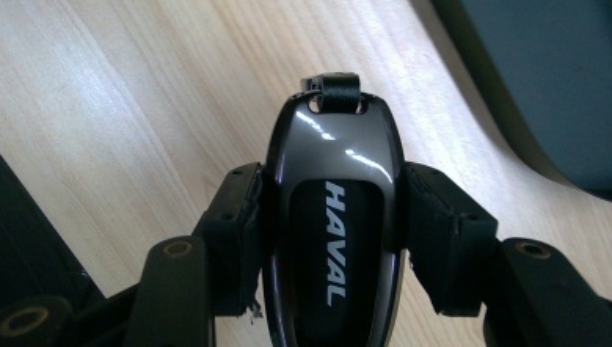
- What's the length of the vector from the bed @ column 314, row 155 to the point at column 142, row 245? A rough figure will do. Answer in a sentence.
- I don't see a bed.
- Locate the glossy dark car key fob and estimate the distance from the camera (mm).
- column 331, row 241, 85 mm
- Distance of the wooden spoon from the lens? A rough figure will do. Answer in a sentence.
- I don't see a wooden spoon.
